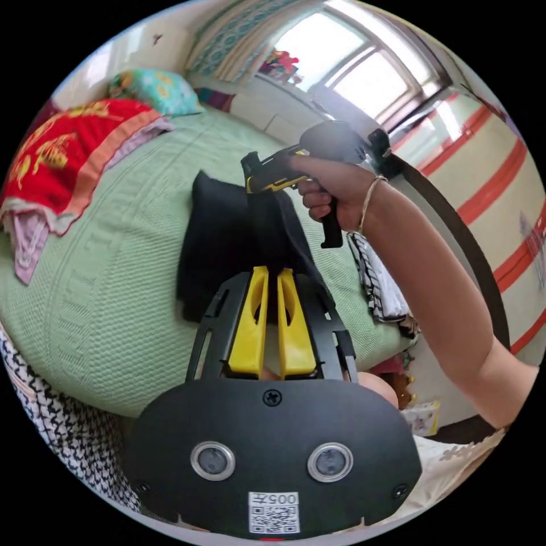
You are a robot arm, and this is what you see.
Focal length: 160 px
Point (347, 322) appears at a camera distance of 15.7 inches.
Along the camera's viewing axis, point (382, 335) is 19.2 inches out.
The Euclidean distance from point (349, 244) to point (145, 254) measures 28.3 inches.
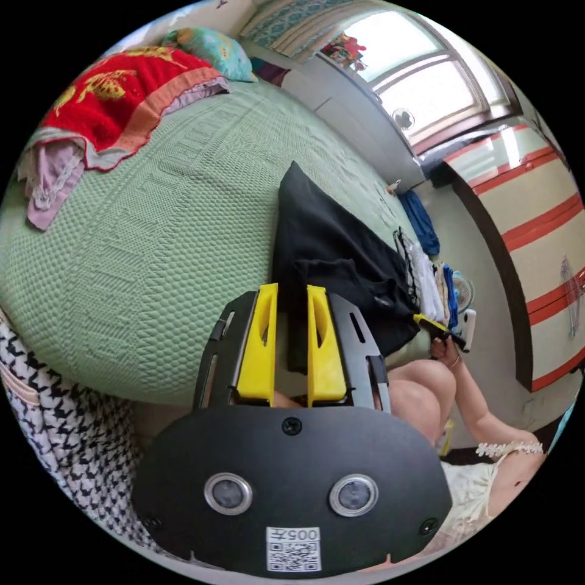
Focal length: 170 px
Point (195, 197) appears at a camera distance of 6.7 inches.
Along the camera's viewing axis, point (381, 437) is 1.6 inches out.
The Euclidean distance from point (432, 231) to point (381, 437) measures 77.9 inches.
